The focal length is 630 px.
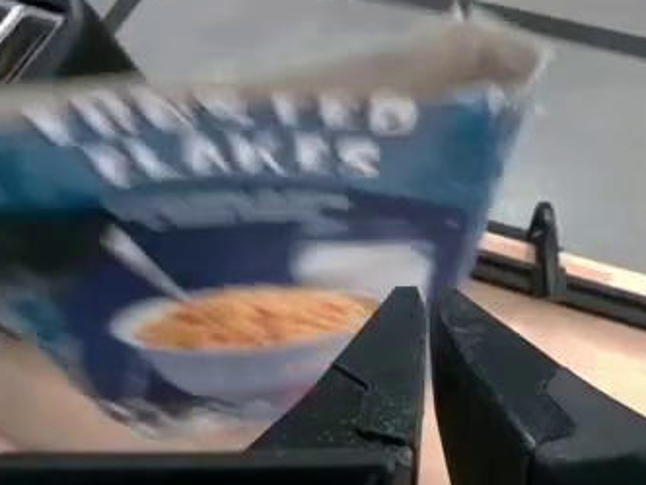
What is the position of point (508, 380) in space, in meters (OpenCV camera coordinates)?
(0.021, 0.016, 0.072)

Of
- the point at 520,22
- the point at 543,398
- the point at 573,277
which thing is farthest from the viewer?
the point at 520,22

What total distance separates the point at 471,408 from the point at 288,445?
0.027 meters

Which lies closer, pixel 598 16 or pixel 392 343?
pixel 392 343

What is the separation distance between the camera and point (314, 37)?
5.956 ft

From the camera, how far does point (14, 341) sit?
535 millimetres

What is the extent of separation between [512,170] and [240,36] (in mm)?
893

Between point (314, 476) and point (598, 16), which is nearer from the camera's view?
point (314, 476)

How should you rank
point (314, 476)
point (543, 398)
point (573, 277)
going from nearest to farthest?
point (314, 476)
point (543, 398)
point (573, 277)

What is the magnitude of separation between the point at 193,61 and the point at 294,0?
353mm

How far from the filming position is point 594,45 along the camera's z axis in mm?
1633

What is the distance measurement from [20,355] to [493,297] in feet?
1.225

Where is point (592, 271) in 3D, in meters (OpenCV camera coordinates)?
(0.204, 0.022, 0.469)

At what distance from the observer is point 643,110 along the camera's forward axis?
1.520 metres

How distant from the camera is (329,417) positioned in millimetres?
65

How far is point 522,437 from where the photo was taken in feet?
0.200

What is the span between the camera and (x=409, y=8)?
180.7cm

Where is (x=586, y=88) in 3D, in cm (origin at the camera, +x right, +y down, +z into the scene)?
(67.9, -39.5, 157.7)

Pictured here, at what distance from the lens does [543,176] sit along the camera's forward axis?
148.8 cm

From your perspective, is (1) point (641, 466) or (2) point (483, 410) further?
(2) point (483, 410)

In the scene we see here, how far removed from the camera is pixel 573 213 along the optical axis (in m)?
1.429

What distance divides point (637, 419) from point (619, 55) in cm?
179.1
